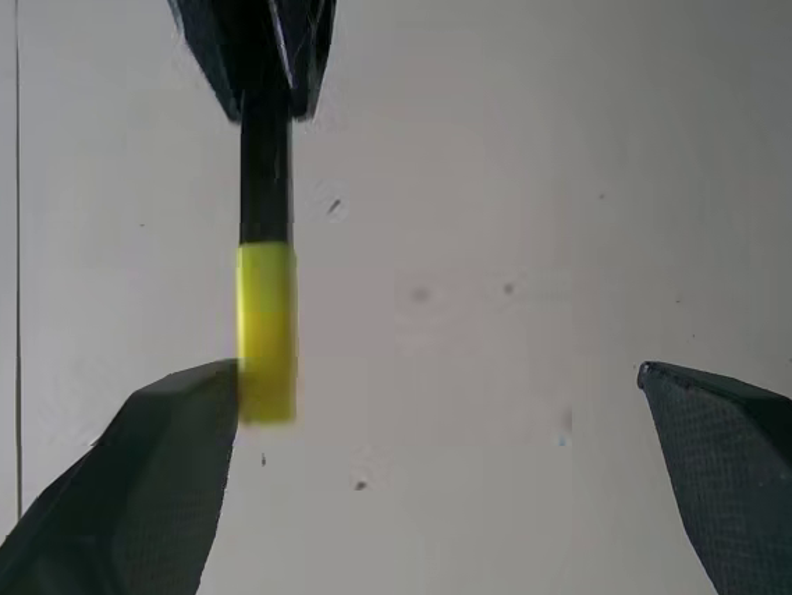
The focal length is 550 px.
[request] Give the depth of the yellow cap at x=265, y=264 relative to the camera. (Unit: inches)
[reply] Its depth is about 4.0 in.
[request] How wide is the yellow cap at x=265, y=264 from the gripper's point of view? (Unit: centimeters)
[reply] Maybe 1.1 cm.
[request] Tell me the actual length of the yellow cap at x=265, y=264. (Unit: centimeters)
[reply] About 3.3 cm, I think.
